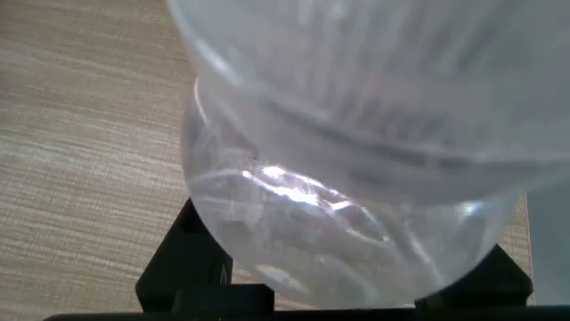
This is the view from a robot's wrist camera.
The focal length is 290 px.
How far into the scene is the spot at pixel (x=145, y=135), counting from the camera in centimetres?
The distance between the lens and the spot at pixel (x=145, y=135) is 21.3 centimeters.
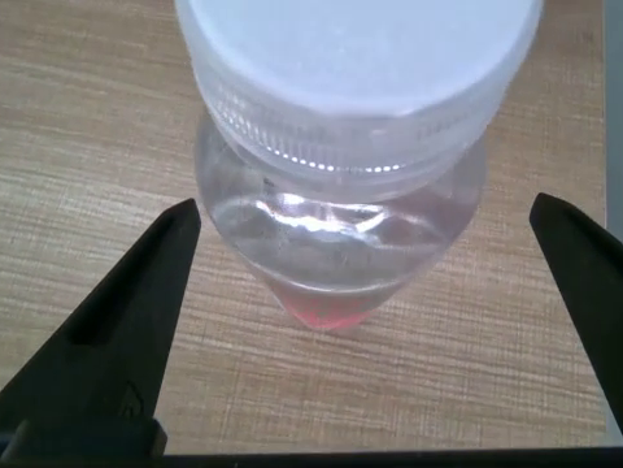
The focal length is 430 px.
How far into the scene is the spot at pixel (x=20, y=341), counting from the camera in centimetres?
The distance between the lens and the spot at pixel (x=20, y=341) is 21.9 centimeters.
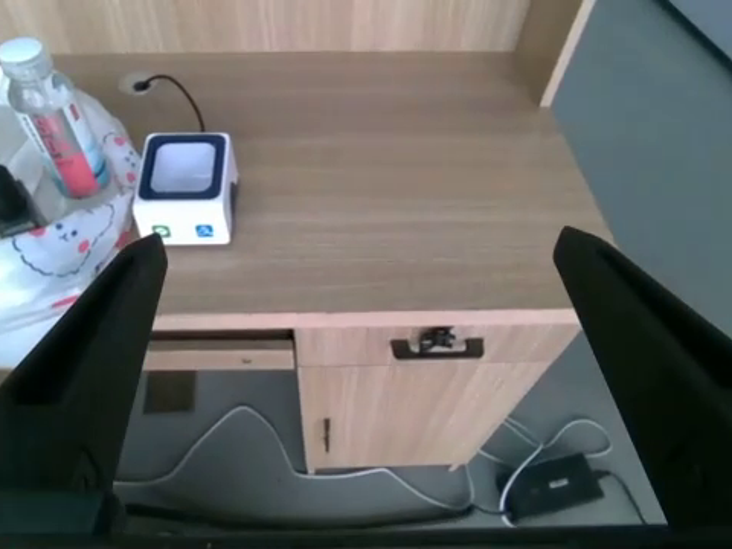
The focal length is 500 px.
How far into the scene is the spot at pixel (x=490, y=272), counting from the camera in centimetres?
The distance between the lens and the spot at pixel (x=490, y=272) is 54.0 centimeters.
